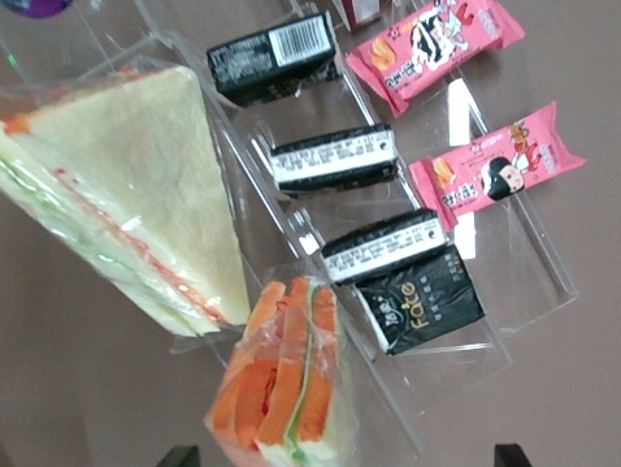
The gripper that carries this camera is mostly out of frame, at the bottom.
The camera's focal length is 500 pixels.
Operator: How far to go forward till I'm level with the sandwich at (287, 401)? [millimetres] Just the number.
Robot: 54
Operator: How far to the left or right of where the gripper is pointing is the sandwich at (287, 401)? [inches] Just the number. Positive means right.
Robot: -1.2
